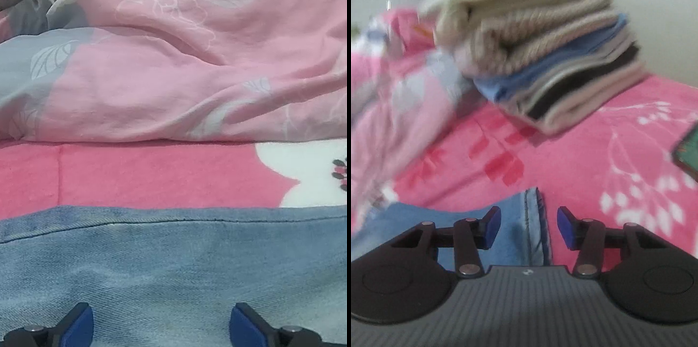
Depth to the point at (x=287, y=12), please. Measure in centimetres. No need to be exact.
I'd estimate 37 cm.
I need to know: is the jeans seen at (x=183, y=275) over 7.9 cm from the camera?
yes
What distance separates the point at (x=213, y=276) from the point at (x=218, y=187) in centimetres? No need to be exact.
About 9 cm, straight-line.
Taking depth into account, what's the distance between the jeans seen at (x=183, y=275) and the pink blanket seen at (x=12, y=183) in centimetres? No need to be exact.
Looks like 17 cm.
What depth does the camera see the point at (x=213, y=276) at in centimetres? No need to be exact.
16 cm or so.
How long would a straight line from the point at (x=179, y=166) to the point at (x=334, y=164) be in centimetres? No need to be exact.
It comes to 13 cm.
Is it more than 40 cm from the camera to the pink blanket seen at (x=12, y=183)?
no
